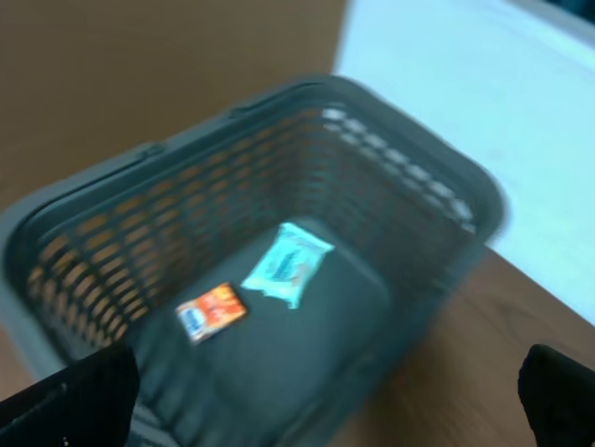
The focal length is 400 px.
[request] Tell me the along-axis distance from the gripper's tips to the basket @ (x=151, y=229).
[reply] 0.319 m
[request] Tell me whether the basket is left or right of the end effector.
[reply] left
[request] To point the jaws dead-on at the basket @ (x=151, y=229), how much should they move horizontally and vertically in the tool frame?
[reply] left 0.191 m, down 0.125 m
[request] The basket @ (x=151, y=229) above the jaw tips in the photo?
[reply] yes
